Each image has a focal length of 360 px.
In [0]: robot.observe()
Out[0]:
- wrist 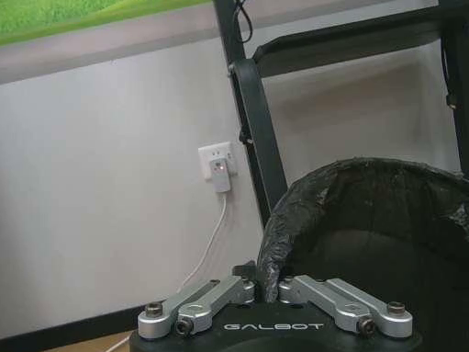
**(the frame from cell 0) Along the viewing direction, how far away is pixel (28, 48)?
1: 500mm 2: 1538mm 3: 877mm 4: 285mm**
3

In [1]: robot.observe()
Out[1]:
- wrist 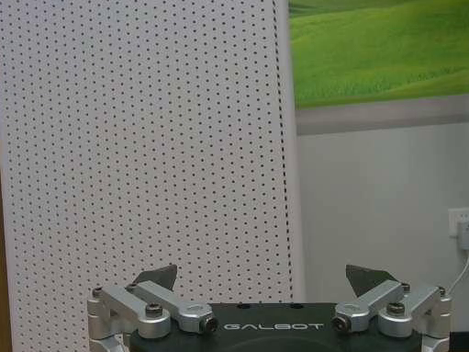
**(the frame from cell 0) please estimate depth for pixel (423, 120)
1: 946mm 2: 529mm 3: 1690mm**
1

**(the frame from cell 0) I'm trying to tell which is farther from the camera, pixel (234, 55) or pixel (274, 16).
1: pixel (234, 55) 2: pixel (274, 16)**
2

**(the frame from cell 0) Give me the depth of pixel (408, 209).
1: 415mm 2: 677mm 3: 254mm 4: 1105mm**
3

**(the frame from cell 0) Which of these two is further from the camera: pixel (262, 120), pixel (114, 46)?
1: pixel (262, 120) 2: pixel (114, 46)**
2

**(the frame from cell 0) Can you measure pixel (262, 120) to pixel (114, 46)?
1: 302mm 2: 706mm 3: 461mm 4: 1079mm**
3

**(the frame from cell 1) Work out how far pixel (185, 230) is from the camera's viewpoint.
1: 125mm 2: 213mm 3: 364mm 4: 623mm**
4

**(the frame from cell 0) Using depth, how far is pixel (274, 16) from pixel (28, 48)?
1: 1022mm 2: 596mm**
2

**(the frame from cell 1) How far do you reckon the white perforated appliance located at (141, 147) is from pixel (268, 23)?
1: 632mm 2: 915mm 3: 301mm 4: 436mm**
3

